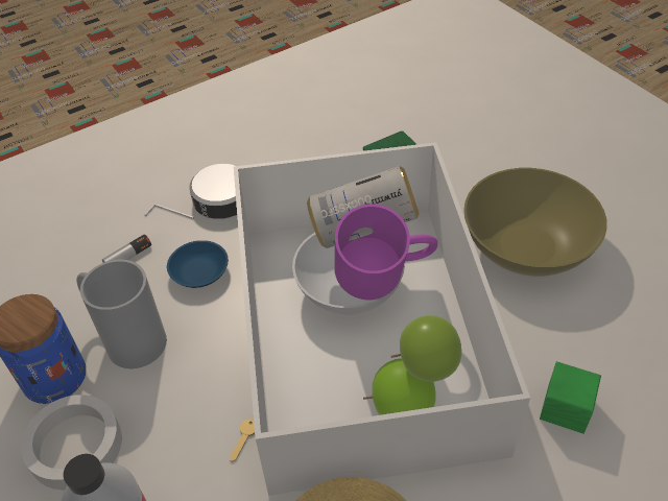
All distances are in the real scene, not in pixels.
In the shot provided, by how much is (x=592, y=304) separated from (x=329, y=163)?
0.372 m

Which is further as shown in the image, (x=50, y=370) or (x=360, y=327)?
(x=360, y=327)

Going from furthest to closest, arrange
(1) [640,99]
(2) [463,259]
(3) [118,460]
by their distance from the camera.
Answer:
(1) [640,99], (2) [463,259], (3) [118,460]

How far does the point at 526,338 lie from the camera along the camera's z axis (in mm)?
897

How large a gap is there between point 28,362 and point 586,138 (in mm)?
836

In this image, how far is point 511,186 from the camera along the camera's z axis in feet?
3.343

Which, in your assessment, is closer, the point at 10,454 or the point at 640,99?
the point at 10,454

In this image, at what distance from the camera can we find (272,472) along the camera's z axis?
741 millimetres

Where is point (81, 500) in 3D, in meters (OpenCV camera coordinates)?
(-0.208, 0.206, 0.623)

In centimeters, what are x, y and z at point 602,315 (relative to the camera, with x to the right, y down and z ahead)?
(32.9, 8.0, 91.5)

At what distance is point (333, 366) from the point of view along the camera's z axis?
2.875ft

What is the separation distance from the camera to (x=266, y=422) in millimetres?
828

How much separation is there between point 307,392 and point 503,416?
0.764 ft

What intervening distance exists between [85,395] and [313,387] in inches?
10.00

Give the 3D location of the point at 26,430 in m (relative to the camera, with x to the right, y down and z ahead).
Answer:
(-0.330, 0.193, 0.811)

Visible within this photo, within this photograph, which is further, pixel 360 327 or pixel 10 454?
pixel 360 327

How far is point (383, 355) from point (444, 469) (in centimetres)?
15.4

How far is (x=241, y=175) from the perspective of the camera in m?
0.948

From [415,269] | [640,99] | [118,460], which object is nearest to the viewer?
[118,460]

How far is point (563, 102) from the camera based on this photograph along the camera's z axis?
3.938ft

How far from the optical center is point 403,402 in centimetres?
77.2

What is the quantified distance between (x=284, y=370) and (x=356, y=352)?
8.7 cm

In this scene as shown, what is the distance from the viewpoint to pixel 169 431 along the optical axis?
83.1 centimetres
